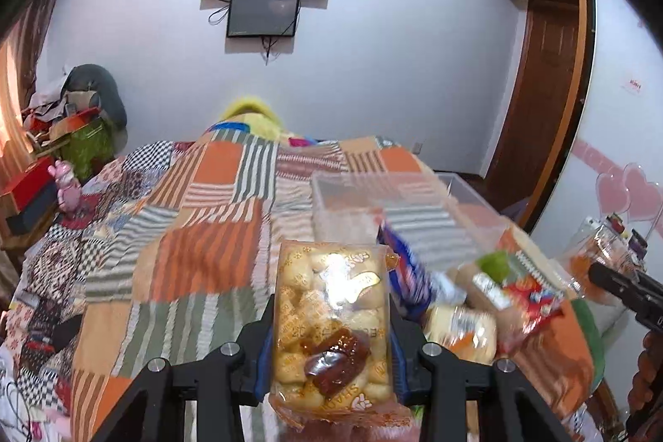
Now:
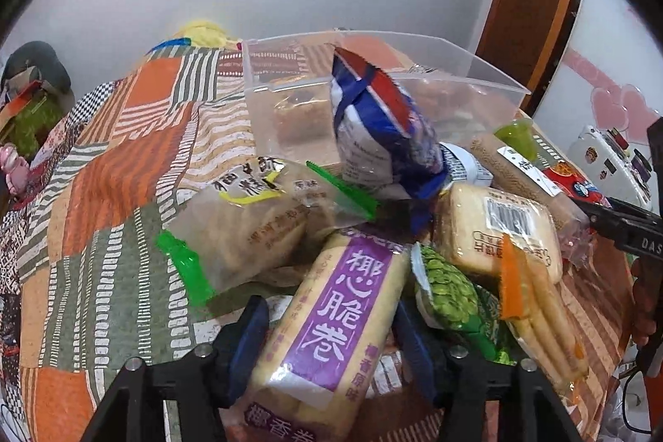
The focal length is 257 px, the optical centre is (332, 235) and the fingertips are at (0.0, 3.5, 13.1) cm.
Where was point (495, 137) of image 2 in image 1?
[475, 265]
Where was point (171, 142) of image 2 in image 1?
[251, 240]
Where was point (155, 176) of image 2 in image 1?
[245, 267]
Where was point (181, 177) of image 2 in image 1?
[268, 275]
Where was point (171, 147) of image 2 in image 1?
[252, 245]
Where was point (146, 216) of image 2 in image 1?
[241, 296]
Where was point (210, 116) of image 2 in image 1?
[282, 226]
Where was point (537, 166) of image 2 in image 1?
[504, 284]
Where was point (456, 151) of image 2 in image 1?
[443, 281]
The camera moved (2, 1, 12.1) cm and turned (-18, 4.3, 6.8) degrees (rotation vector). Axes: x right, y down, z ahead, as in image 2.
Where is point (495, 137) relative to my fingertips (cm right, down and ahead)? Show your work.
In image 1: (475, 265)
Lens distortion: too large to triangulate
Depth ≈ 16.9 cm
Right of the camera ≈ 13.4 cm
Down from the camera ≈ -8.1 cm
Offset = (right, down, depth) - fingertips = (13.4, -8.1, 16.9) - (0.0, 3.5, 13.1) = (13.4, -11.6, 3.8) cm
Between the fingers? no
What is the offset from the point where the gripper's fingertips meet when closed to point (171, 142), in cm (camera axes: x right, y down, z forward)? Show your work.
In image 1: (251, 240)
Lens distortion: too large to triangulate
Depth ≈ 22.3 cm
Right of the camera ≈ -17.3 cm
Down from the camera ≈ -10.0 cm
Offset = (right, down, depth) - fingertips = (-17.3, -10.0, 22.3) - (0.0, 3.5, 13.1) = (-17.3, -13.5, 9.2) cm
Between the fingers? no
